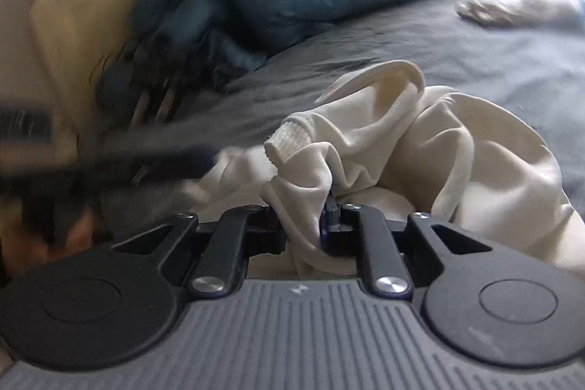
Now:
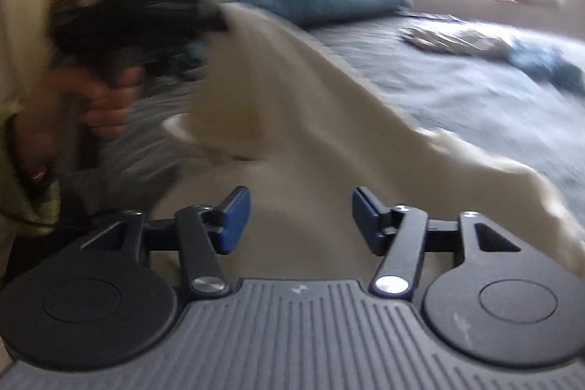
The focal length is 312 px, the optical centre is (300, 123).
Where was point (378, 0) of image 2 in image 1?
out of view
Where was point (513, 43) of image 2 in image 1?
[580, 6]
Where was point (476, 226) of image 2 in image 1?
on the gripper
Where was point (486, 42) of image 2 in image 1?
[550, 9]
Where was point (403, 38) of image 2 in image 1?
[461, 15]
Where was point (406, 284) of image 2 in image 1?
on the gripper
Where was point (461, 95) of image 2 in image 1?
[533, 82]
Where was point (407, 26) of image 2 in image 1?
out of view
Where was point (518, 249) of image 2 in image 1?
on the gripper
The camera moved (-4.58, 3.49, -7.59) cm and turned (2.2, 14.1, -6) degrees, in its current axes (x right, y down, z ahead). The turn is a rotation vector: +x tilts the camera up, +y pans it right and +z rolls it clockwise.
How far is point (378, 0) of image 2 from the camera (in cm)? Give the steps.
Same point in image 1: out of view, so can't triangulate
Depth by eye ≈ 139.7 cm
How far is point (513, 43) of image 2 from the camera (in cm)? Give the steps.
Same point in image 1: (580, 6)
Lens distortion: too large to triangulate
Depth by eye ≈ 72.9 cm
